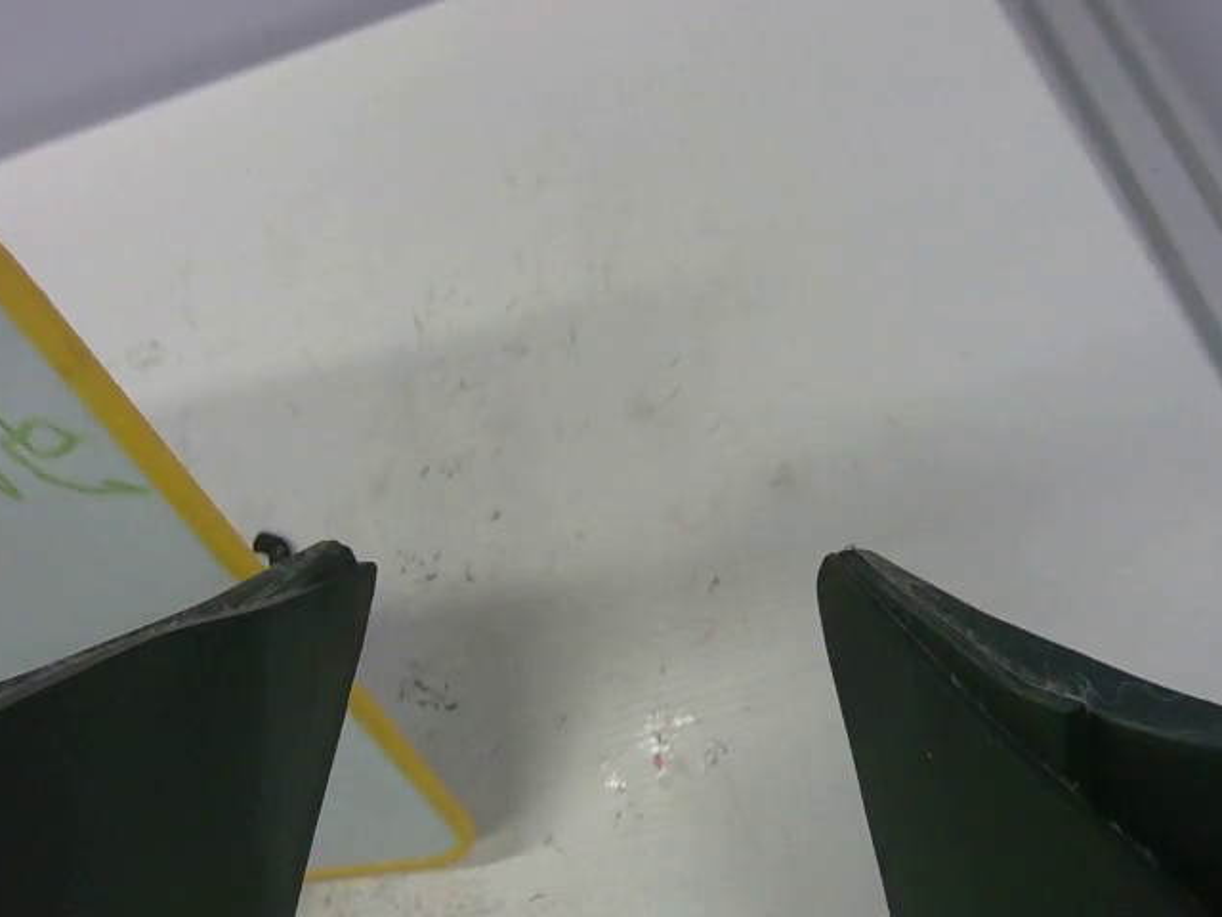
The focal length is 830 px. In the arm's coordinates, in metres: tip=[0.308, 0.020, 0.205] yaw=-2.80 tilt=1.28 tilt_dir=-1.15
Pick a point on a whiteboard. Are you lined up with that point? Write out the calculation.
Whiteboard: pixel (14, 530)
Spot straight below the gripper: (719, 696)
Gap right in the picture ~ -0.149 m
Gap up in the picture ~ 0.020 m
Picture right, in the arm's axes = (cos(yaw), sin(yaw)) = (cos(-2.80), sin(-2.80)) = (-0.942, -0.335)
Picture up, in the arm's axes = (-sin(yaw), cos(yaw)) = (0.335, -0.942)
Move = gap right * picture right + gap up * picture up = -0.149 * (-0.942, -0.335) + 0.020 * (0.335, -0.942) = (0.147, 0.031) m
Goal = tip + move = (0.308, 0.020) + (0.147, 0.031) = (0.455, 0.051) m
Distance to move = sqrt(0.147**2 + 0.031**2) = 0.150 m
Lined up (within 0.02 m)? 0.150 >= 0.02, so no
